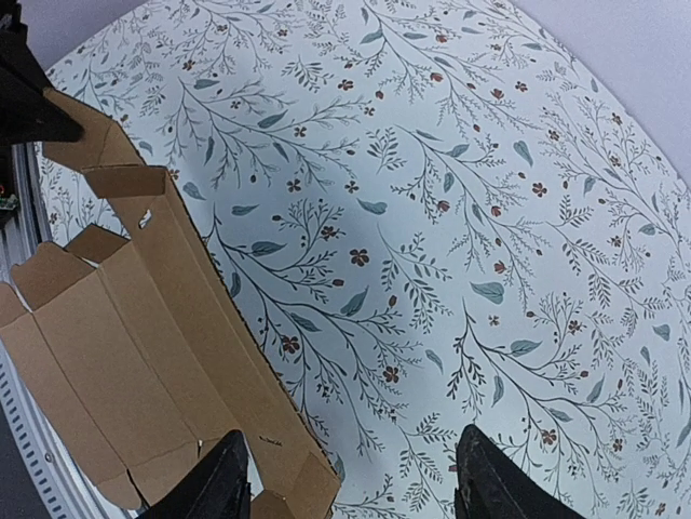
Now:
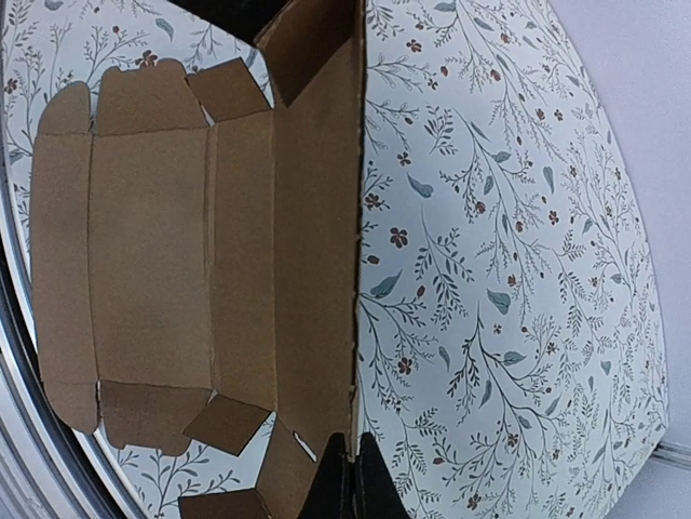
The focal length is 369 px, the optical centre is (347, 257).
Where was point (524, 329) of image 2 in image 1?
[530, 313]
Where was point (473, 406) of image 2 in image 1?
[483, 405]
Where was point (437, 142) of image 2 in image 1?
[383, 160]
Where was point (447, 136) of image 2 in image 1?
[393, 152]
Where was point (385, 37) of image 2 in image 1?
[318, 88]
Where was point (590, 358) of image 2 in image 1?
[635, 327]
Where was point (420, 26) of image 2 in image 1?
[349, 65]
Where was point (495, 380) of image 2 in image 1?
[505, 374]
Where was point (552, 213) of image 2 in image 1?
[536, 185]
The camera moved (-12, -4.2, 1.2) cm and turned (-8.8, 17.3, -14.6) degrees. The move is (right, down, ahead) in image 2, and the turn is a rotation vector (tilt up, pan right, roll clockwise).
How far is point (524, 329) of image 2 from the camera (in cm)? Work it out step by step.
Match in image 1: (530, 313)
Lens distortion: too large to triangulate
Depth by eye ≈ 33.6 cm
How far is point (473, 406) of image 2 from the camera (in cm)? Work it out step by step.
Match in image 1: (483, 405)
Lens distortion: too large to triangulate
Depth by eye ≈ 30.9 cm
